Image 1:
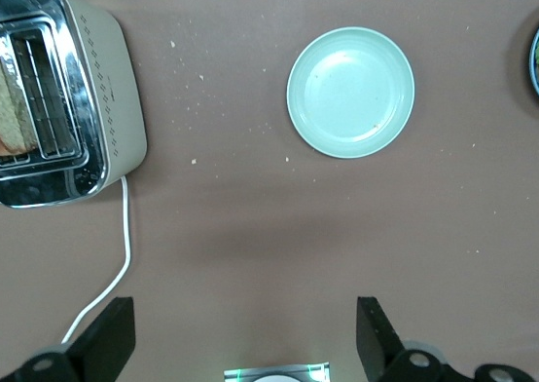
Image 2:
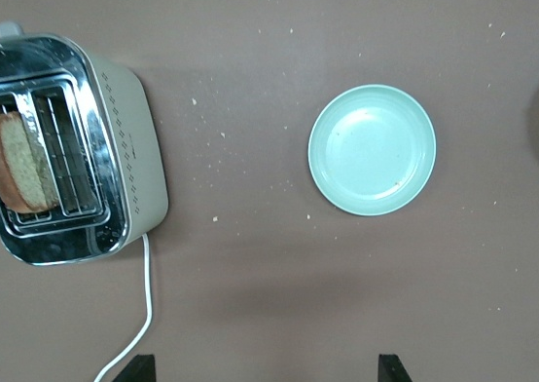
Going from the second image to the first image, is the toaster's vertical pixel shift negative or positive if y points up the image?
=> Positive
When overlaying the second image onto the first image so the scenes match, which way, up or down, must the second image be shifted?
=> Up
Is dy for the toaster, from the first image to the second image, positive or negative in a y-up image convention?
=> Negative
